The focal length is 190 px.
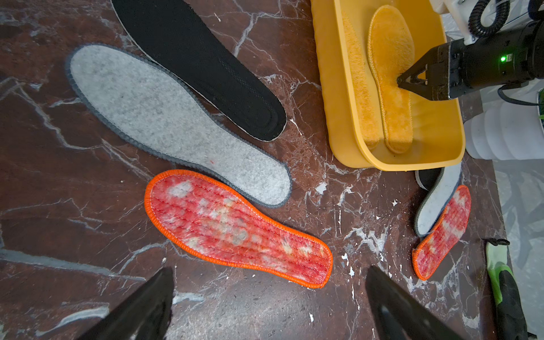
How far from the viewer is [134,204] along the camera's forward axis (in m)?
0.188

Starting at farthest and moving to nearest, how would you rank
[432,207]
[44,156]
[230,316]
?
[432,207] > [230,316] > [44,156]

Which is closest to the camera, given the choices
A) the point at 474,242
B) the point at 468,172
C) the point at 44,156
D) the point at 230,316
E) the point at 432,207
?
the point at 44,156

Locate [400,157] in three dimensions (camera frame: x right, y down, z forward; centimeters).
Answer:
(23.1, -1.9, 34.0)

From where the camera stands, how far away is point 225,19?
9.98 inches

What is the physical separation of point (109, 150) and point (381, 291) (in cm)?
24.0

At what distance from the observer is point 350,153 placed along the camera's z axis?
0.802 feet

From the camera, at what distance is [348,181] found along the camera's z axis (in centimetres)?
29.9

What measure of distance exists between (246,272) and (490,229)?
1.961 feet

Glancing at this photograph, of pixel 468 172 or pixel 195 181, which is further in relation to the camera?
pixel 468 172

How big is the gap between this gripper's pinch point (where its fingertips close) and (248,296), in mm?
153

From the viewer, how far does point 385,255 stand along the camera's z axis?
30.9 cm

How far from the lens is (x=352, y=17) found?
344 millimetres

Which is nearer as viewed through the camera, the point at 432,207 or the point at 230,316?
the point at 230,316

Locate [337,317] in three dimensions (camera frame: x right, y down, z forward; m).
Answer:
(0.091, 0.189, 0.259)

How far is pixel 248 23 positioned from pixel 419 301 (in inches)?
19.55

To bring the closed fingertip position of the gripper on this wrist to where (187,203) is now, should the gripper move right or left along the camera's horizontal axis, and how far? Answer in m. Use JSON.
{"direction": "left", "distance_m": 0.087}

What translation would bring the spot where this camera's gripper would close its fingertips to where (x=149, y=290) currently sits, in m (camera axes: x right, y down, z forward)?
(-0.050, -0.004, -0.017)

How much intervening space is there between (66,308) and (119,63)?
214 mm

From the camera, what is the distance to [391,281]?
8.0 cm

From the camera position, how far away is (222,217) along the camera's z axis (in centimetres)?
21.2

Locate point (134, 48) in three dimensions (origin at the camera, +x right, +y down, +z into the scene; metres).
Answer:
(-0.148, -0.122, 0.206)

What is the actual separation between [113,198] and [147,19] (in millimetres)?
182

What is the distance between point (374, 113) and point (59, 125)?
0.395 metres

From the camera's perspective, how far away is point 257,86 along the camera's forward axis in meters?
0.246

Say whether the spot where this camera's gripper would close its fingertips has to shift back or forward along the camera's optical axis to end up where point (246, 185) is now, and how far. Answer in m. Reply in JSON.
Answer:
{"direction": "forward", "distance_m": 0.133}

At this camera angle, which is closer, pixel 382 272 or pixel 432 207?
pixel 382 272
